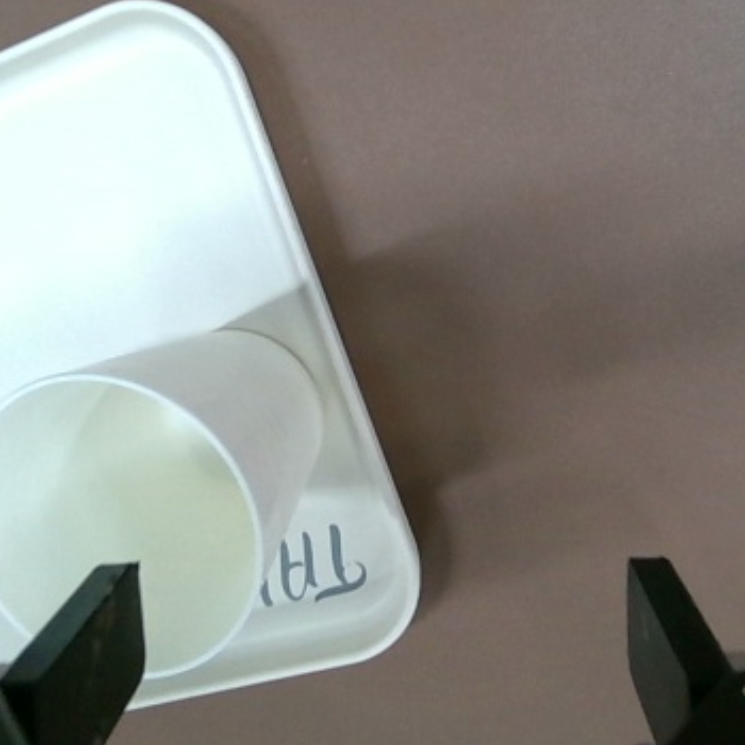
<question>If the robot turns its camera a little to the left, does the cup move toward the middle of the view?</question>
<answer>yes</answer>
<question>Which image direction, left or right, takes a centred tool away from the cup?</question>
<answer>right</answer>
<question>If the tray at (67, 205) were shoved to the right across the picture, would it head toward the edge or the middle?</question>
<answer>the middle</answer>
